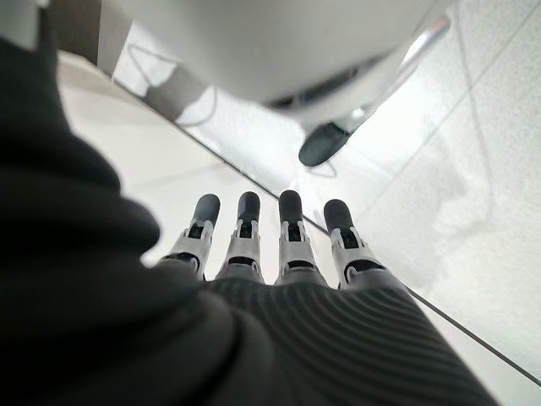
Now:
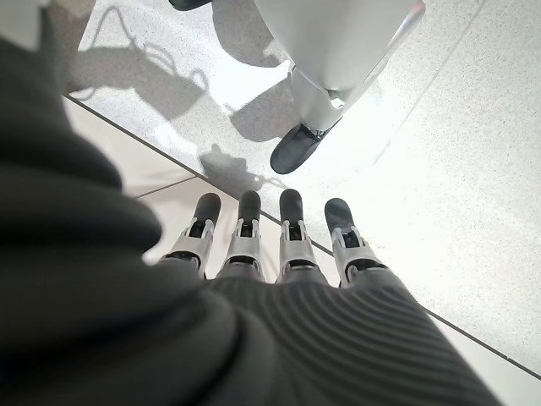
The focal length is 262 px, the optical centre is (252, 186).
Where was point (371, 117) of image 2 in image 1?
[408, 114]
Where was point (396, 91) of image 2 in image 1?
[438, 87]
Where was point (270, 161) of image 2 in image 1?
[298, 153]
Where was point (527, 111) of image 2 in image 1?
out of view
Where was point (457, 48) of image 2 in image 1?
[512, 43]
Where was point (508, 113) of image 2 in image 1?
out of view
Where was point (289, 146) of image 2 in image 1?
[318, 140]
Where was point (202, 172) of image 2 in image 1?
[232, 160]
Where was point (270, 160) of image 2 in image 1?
[298, 152]
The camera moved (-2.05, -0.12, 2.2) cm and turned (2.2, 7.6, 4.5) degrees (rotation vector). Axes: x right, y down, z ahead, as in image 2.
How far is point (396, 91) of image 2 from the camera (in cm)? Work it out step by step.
Same point in image 1: (438, 87)
Lens distortion: too large to triangulate
Estimated depth ≈ 51.9 cm
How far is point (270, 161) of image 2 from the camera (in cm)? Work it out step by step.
Same point in image 1: (298, 153)
Lens distortion: small
With the camera's turn undone = (298, 153) rotated by (-2.2, -7.6, -4.5) degrees = (260, 161)
Parallax in x = 260 − 270 = -10 px
Pixels from centre = 260 − 252 = 8 px
Depth = (focal length × move right − pixels from centre × move ahead) / parallax = (262 × (-2.05) − 8 × 2.2) / (-10) = (-537.1 − 17.6) / (-10) = -554.7 / (-10) = 55.5 cm
